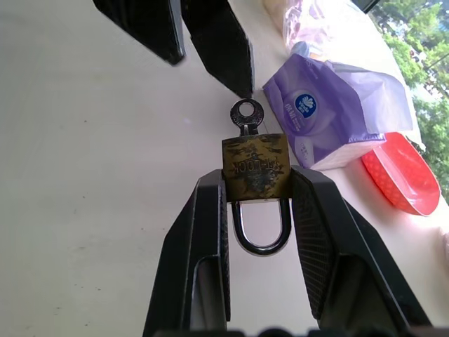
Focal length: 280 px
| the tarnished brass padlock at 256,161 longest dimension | 6.4 cm |
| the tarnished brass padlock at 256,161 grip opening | 2.2 cm |
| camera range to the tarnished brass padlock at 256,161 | 9.7 cm |
